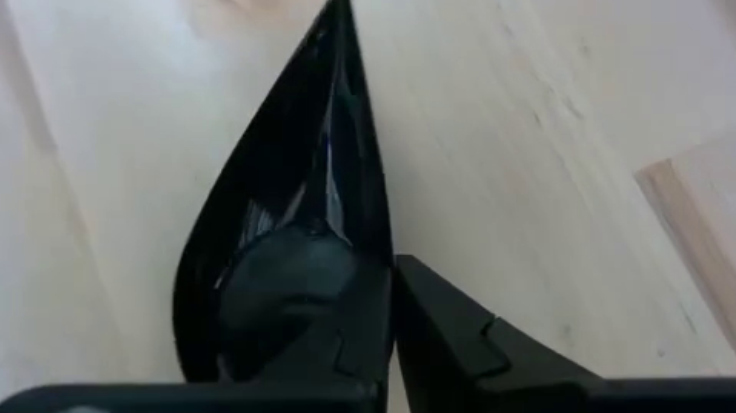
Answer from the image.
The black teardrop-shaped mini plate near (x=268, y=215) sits 11.4 cm from the camera.
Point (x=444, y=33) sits 13.2 cm from the camera.
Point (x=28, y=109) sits 12.7 cm from the camera.
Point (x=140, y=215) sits 12.2 cm from the camera.
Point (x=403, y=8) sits 13.3 cm from the camera.
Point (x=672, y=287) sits 12.1 cm from the camera.
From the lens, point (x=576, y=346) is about 11.9 cm away.
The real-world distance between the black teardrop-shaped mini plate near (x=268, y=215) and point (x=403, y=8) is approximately 6.7 cm.
